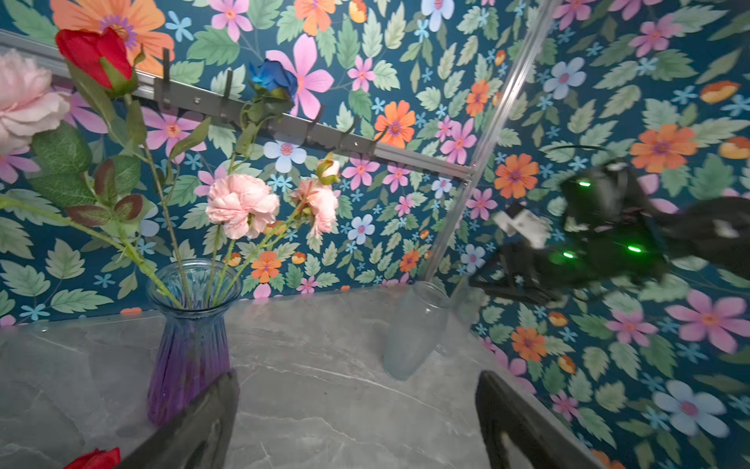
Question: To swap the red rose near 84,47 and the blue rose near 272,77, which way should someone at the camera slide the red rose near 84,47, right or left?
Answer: right

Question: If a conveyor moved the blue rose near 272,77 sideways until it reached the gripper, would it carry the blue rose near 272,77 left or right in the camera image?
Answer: right

